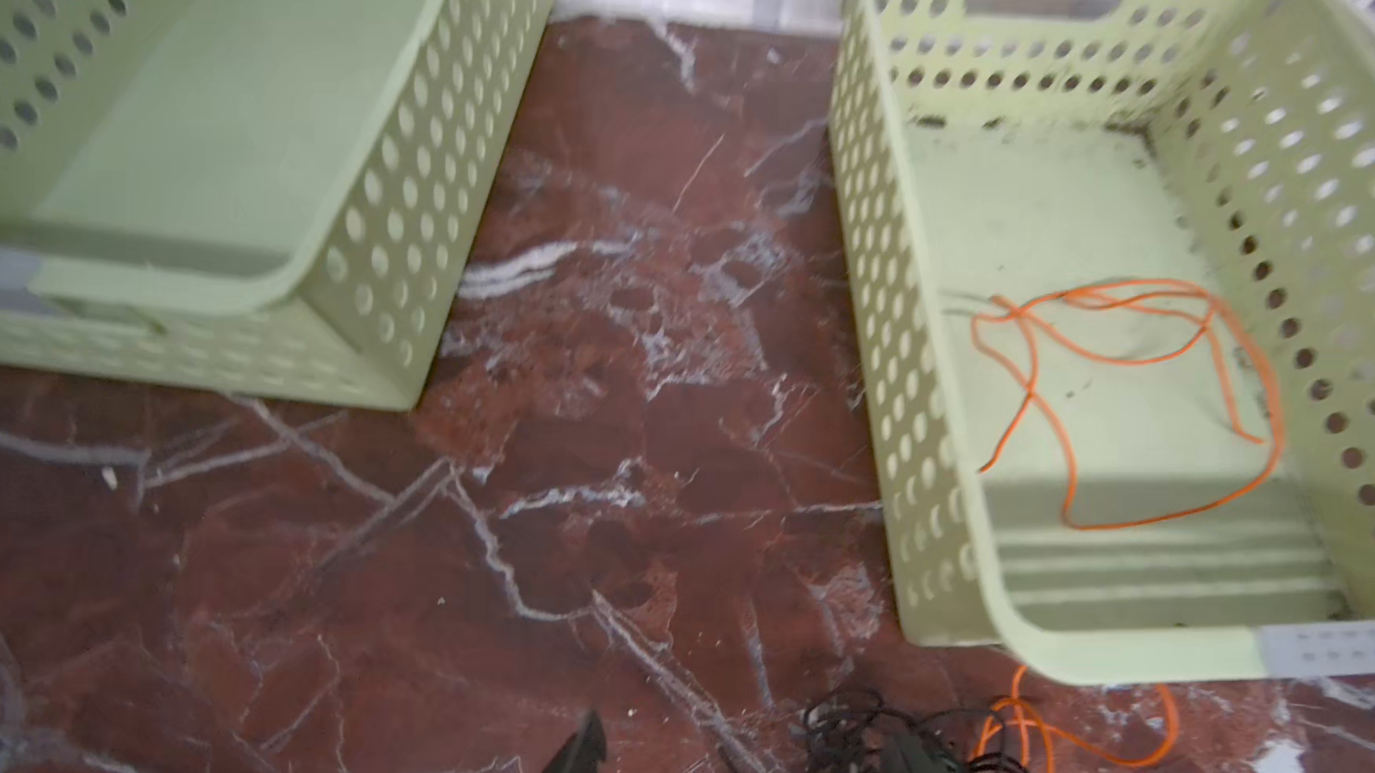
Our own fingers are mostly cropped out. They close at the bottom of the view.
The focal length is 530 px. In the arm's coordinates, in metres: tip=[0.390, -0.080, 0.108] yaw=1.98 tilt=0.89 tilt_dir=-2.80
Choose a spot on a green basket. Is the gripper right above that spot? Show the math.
Green basket: at (247, 155)
Going straight down, the gripper lands at: (712, 744)
Error right in the image ≈ -0.228 m
Error up in the image ≈ 0.241 m
Image right, in the arm's axes = (cos(yaw), sin(yaw)) = (cos(1.98), sin(1.98)) = (-0.398, 0.917)
Image up, in the arm's axes = (-sin(yaw), cos(yaw)) = (-0.917, -0.398)
Move = error right * image right + error up * image up = -0.228 * (-0.398, 0.917) + 0.241 * (-0.917, -0.398) = (-0.130, -0.305) m
Goal = tip + move = (0.390, -0.080) + (-0.130, -0.305) = (0.260, -0.385) m
Distance to move = sqrt((-0.130)^2 + (-0.305)^2) = 0.332 m
Lined up (within 0.02 m)? 0.332 >= 0.02, so no
